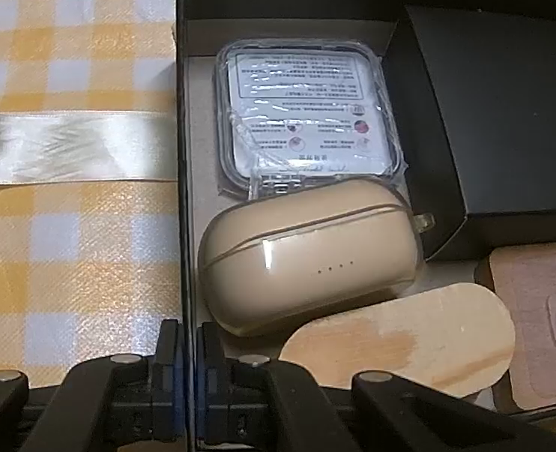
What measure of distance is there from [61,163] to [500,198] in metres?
0.17

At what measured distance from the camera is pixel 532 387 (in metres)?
0.19

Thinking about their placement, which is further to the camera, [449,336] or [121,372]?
[449,336]

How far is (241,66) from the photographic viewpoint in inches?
9.18

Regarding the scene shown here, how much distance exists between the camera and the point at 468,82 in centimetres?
20.5

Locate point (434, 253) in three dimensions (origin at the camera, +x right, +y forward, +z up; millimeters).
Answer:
(60, 206, -11)

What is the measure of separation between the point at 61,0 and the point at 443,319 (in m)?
0.22

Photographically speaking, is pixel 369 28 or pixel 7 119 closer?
pixel 7 119

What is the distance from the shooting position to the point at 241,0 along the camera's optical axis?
8.48 inches

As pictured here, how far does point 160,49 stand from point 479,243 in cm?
15.7

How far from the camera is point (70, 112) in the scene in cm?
21.9

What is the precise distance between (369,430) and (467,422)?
0.02m

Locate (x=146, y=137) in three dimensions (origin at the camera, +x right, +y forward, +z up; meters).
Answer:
(-0.053, 0.220, 0.036)

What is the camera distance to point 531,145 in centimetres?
19.8

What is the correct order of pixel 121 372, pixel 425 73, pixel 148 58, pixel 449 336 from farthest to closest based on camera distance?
pixel 148 58 > pixel 425 73 > pixel 449 336 > pixel 121 372

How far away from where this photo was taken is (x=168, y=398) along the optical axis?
4.04 inches

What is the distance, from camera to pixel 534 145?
19.7 cm

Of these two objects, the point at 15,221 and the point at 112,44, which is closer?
the point at 15,221

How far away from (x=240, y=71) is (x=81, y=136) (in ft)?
0.24

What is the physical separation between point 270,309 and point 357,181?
53mm

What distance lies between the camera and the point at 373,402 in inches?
3.54

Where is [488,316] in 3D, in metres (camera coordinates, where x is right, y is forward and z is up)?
(0.075, 0.186, -0.032)

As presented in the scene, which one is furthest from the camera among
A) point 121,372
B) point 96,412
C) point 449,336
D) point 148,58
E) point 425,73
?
point 148,58
